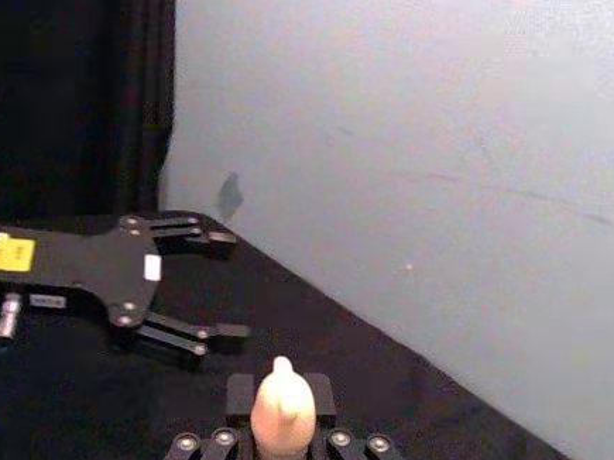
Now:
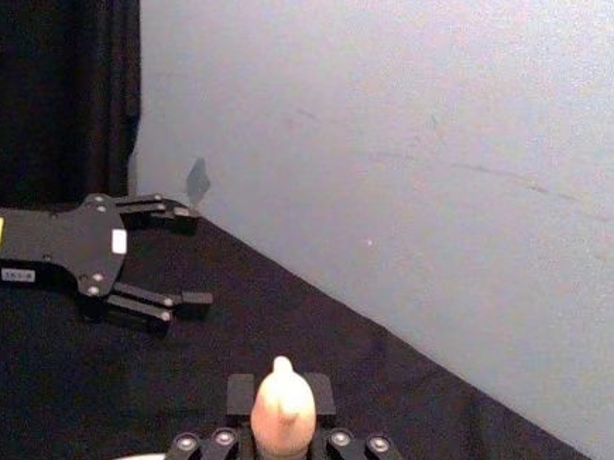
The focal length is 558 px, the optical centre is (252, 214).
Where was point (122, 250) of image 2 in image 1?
[155, 277]
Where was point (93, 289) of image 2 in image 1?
[124, 319]
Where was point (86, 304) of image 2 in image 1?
[117, 333]
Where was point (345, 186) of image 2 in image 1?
[384, 207]
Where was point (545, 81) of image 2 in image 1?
[607, 103]
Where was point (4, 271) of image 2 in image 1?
[34, 297]
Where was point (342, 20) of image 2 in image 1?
[385, 35]
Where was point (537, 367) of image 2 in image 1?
[592, 409]
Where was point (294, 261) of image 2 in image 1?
[328, 282]
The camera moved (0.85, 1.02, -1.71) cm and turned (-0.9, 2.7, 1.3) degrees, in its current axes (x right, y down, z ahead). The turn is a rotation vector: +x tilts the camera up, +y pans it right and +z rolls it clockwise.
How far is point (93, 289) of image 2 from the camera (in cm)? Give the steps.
In image 1: (124, 319)
Lens distortion: small
With the camera's turn undone = (124, 319) rotated by (0.9, -2.7, -1.3) degrees = (99, 314)
Parallax in y = 314 - 289 = 25 px
Pixels from centre = 314 - 214 = 100 px
Depth = (focal length * move down - pixels from centre * move ahead) / parallax = (558 * 1.02 - 100 * (-1.71)) / 25 = (569.16 - (-171)) / 25 = 740.16 / 25 = 29.6 cm
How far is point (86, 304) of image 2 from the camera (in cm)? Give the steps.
In image 1: (117, 333)
Lens distortion: small
With the camera's turn undone = (117, 333) rotated by (0.9, -2.7, -1.3) degrees = (92, 329)
Parallax in y = 329 - 304 = 25 px
Pixels from centre = 329 - 214 = 115 px
Depth = (focal length * move down - pixels from centre * move ahead) / parallax = (558 * 1.02 - 115 * (-1.71)) / 25 = (569.16 - (-196.65)) / 25 = 765.81 / 25 = 30.6 cm
